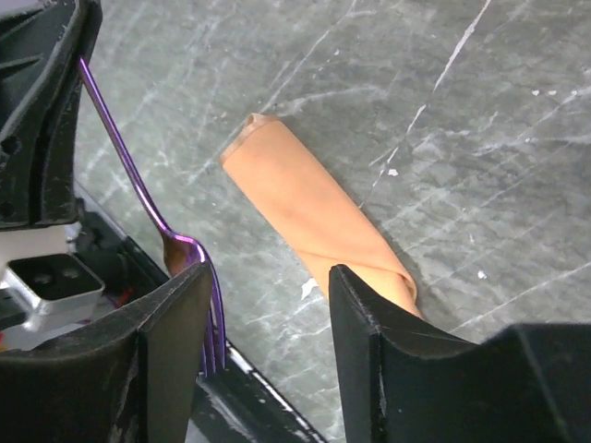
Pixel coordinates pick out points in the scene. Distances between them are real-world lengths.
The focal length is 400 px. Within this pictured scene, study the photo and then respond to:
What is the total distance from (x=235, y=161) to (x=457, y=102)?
0.209 m

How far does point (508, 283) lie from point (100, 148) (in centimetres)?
53.2

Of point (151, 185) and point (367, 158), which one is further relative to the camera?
point (151, 185)

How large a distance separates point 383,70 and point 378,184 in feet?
0.334

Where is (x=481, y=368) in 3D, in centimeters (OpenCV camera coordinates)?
(1.9, 1.5, 4.0)

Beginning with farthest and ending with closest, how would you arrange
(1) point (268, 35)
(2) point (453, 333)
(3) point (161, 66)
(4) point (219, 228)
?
(3) point (161, 66)
(4) point (219, 228)
(1) point (268, 35)
(2) point (453, 333)

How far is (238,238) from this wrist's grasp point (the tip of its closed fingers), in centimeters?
30.1

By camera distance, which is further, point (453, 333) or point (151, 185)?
point (151, 185)

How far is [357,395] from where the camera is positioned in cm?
8.8

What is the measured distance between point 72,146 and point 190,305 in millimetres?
159

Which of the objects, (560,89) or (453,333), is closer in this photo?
(560,89)

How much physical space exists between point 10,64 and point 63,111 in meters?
0.030

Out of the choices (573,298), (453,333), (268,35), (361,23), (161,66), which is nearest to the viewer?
(573,298)

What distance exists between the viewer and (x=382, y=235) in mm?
365

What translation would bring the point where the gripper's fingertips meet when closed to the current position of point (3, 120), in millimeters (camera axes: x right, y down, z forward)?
(-144, -71, 54)

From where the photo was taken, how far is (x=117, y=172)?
0.546m

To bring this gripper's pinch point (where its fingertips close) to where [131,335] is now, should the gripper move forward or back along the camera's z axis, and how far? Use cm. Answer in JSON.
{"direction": "back", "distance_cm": 6.9}

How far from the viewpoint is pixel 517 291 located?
314mm

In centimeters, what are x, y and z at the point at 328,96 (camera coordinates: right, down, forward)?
(3.2, -12.1, 38.7)

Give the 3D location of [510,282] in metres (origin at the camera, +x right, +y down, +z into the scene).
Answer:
(0.168, 0.048, 0.316)

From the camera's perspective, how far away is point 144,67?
515 millimetres

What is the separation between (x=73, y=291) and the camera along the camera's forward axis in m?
0.226

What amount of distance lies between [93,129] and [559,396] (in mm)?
640

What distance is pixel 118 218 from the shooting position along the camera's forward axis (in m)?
0.548

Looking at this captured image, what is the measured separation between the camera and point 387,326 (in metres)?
0.083

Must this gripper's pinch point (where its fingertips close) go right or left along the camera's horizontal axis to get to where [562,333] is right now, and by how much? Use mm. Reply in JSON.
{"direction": "right", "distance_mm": 32}

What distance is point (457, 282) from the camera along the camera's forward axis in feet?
1.100
